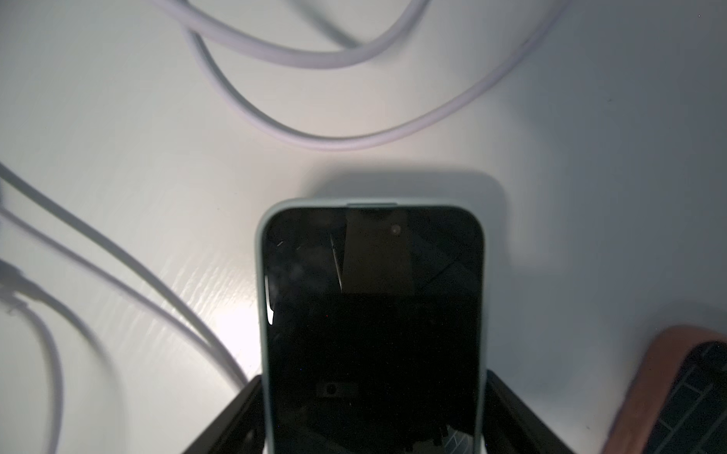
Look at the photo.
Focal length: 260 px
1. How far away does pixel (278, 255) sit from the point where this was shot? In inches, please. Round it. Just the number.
3
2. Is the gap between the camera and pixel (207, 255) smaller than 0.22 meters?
Yes
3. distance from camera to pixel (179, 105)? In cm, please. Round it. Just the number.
10
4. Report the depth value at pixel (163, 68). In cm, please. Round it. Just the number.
10
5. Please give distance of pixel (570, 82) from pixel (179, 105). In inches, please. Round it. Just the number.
6
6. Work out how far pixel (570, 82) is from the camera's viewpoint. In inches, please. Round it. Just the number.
4
